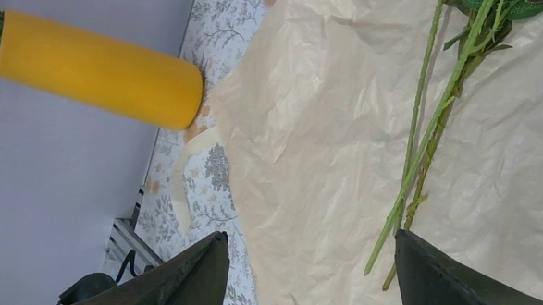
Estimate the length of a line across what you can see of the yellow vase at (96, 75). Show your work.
True size: about 10.1 cm
Edges: (88, 104), (108, 37)
Apparent size = sqrt((108 - 88)^2 + (104 - 37)^2) = 70 px
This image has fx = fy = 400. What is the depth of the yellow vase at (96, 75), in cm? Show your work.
Distance = focal length * true size / apparent size = 400 * 10.1 / 70 = 57.7 cm
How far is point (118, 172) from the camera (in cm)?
84.8
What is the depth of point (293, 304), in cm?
46.3
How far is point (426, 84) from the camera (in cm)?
37.8
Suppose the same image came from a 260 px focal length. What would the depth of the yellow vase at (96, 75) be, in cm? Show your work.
Distance = focal length * true size / apparent size = 260 * 10.1 / 70 = 37.5 cm
